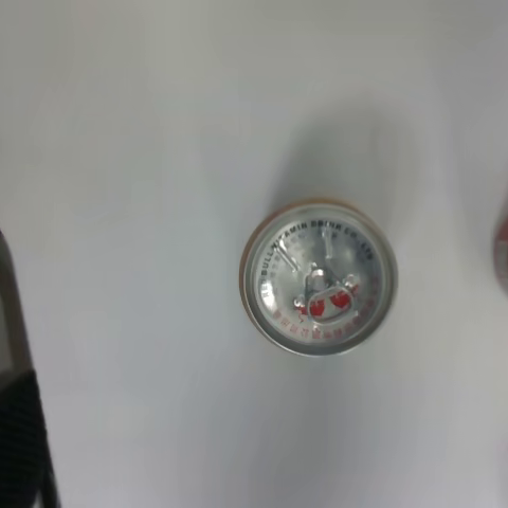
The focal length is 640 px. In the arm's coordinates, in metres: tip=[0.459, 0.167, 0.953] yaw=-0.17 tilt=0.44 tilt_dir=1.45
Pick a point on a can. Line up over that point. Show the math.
Can: pixel (319, 274)
Spot straight below the gripper: (294, 345)
Gap right in the picture ≈ 0.010 m
Gap up in the picture ≈ 0.027 m
Picture right, in the arm's axes = (cos(yaw), sin(yaw)) = (cos(-0.17), sin(-0.17)) = (0.986, -0.169)
Picture up, in the arm's axes = (-sin(yaw), cos(yaw)) = (0.169, 0.986)
Move = gap right * picture right + gap up * picture up = 0.010 * (0.986, -0.169) + 0.027 * (0.169, 0.986) = (0.014, 0.025) m
Target = tip + move = (0.459, 0.167) + (0.014, 0.025) = (0.473, 0.192) m
Distance to move = sqrt(0.014^2 + 0.025^2) = 0.029 m
Lined up before the move (within 0.02 m)? 0.029 >= 0.02, so no
